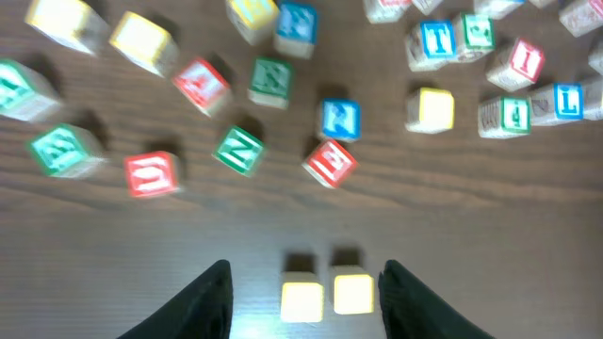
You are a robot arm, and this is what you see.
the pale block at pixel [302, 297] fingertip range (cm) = 16.1
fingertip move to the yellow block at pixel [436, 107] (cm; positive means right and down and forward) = [11.6, -0.4, 19.2]
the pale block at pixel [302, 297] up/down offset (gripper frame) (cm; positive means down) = 12.4
